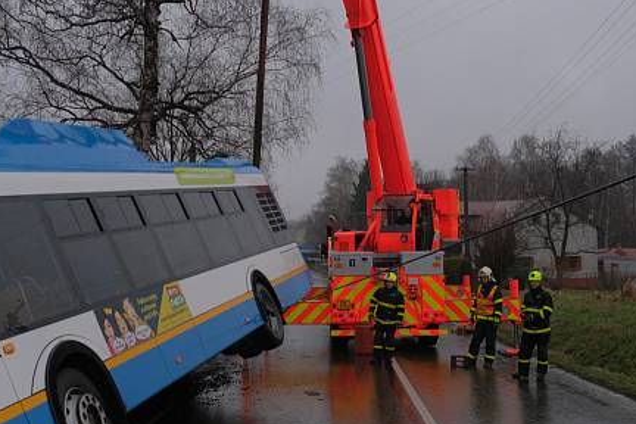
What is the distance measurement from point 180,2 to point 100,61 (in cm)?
255

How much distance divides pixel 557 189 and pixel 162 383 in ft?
200

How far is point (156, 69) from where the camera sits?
21220mm

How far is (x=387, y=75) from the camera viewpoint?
50.1 feet

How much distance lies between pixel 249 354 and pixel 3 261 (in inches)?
233

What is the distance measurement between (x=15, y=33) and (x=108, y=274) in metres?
7.74

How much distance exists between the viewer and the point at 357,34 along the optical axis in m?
15.0

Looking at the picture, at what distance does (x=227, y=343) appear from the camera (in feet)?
34.7

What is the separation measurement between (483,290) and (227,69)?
429 inches

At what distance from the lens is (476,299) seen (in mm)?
14922

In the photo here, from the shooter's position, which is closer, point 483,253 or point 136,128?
point 136,128

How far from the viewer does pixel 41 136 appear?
8.68m

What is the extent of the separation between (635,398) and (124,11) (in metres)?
13.0

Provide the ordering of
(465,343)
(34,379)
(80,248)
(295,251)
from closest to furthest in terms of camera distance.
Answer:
(34,379) < (80,248) < (295,251) < (465,343)

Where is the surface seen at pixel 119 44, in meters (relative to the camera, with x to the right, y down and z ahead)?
(-4.65, -3.93, 21.07)

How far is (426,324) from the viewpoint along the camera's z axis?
51.4ft

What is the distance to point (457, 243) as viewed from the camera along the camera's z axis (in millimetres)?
15317

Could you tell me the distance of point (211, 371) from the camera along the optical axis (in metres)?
14.3

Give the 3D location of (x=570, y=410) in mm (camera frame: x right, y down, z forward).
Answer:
(2947, 2302, 10769)

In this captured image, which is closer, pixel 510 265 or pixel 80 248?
pixel 80 248

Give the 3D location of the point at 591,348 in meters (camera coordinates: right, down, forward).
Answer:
(5.07, 2.52, 17.06)

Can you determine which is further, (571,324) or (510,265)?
(510,265)

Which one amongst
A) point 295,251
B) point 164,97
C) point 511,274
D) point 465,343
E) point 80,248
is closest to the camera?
point 80,248
